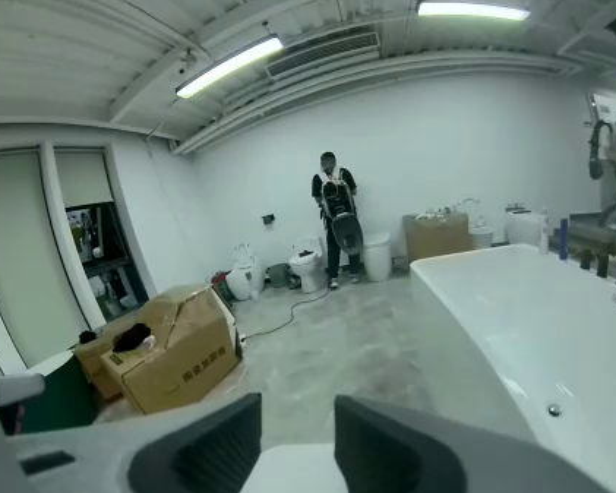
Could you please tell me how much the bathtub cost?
Sorry, the photo can't show that.
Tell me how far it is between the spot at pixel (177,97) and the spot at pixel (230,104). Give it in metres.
0.74
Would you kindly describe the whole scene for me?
This is a room with pale walls, a smooth grey floor and bright strip lights on the ceiling. A person in dark clothes stands by the far wall near several toilets, holding a large dark object in front of them. Cardboard boxes are on the left, a bathtub is on the right, and dark gripper fingers show at the bottom edge.
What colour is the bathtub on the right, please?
The bathtub is white.
